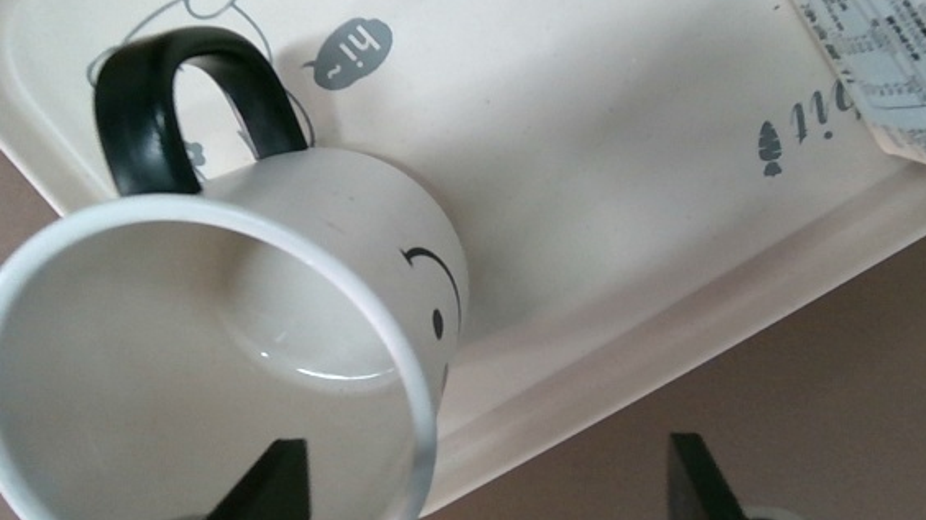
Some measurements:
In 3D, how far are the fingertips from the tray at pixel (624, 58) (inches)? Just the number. 4.6
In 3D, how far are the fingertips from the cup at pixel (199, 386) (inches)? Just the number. 3.5
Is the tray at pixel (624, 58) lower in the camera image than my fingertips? no
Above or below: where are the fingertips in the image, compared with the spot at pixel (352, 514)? above
